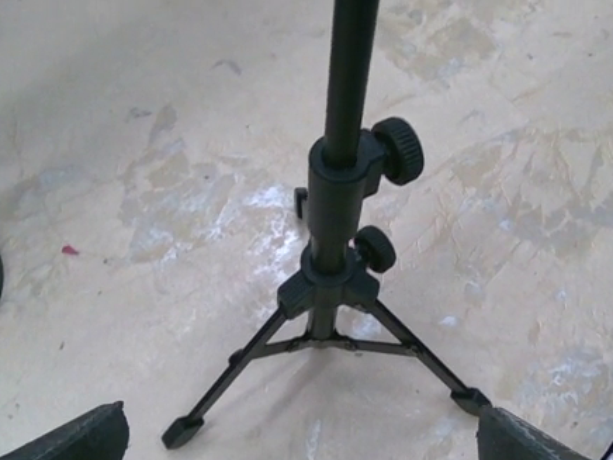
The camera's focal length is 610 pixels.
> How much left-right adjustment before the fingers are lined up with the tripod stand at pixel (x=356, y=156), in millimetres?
right by 15 millimetres
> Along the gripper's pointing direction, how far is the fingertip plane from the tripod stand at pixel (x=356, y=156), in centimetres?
7.7 centimetres
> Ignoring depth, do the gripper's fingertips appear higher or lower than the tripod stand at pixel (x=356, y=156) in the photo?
lower
